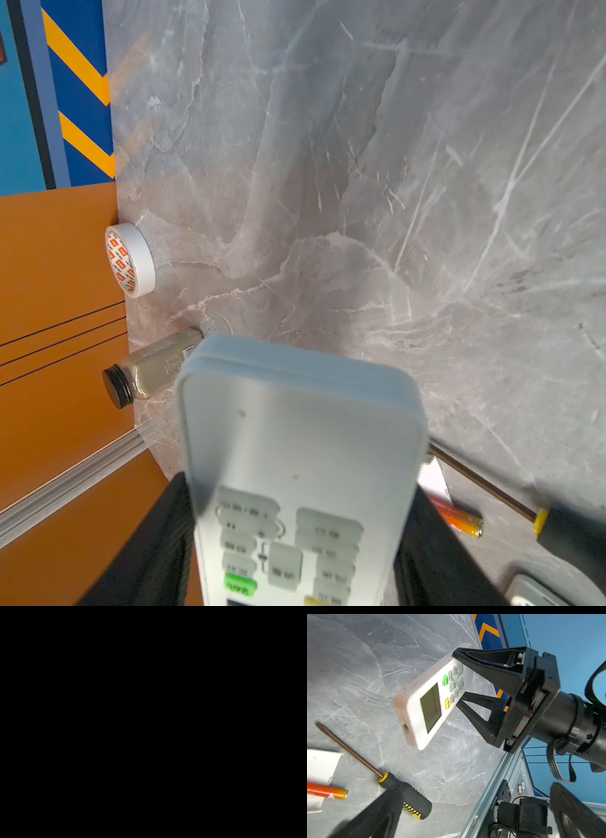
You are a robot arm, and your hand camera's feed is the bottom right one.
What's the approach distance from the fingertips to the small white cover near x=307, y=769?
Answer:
Along the gripper's pointing direction, the small white cover near x=307, y=769 lies ahead of the fingertips by 5.4 cm.
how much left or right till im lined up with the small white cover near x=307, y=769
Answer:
Seen from the wrist camera, the small white cover near x=307, y=769 is offset from the fingertips by 17.8 cm to the left.
